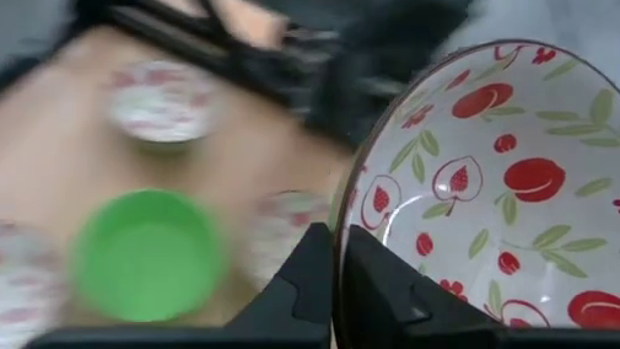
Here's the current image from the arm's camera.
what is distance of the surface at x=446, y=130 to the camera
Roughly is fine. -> 14 cm
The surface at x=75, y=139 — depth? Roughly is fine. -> 42 cm
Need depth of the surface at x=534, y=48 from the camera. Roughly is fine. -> 14 cm
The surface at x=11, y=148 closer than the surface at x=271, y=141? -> Yes
